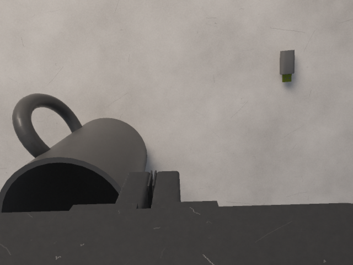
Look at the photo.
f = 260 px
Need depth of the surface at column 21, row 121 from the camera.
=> 0.151 metres
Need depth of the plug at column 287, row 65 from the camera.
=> 0.233 metres
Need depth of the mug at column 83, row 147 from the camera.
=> 0.157 metres
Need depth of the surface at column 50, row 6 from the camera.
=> 0.222 metres
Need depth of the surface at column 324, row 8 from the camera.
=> 0.230 metres
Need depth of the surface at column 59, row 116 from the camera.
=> 0.245 metres
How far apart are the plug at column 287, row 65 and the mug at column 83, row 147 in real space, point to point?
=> 0.183 metres
